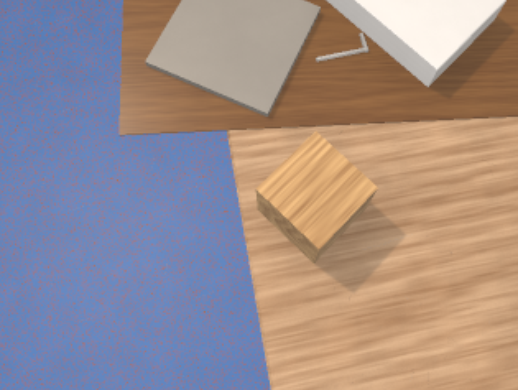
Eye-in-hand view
Could you estimate how far the hex key at 347,53 is from the camera? about 46.3 cm
whats closer to the camera the tile at 234,38 or the block at 314,196 the block
Is pixel 513,209 nearer than 30 cm to the camera or not? no
